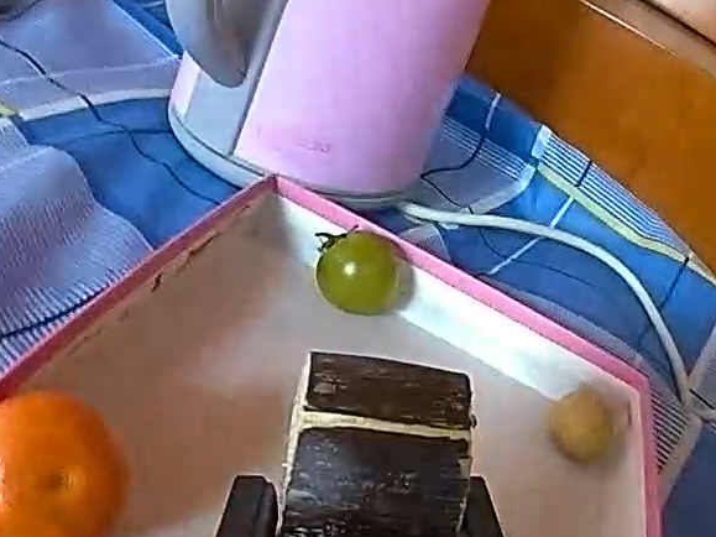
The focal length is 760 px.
in this photo, which way does the pink tray at pixel <192, 354> have to slide to end up at the green fruit at pixel <358, 270>: right or left?
1) left 2) right
=> 2) right
If the green fruit at pixel <358, 270> is your reference, is the pink tray at pixel <192, 354> up or down in this image?
1) down 2) up
=> 1) down
Is the width of the green fruit at pixel <358, 270> under 2 inches?
1) No 2) Yes
=> 2) Yes
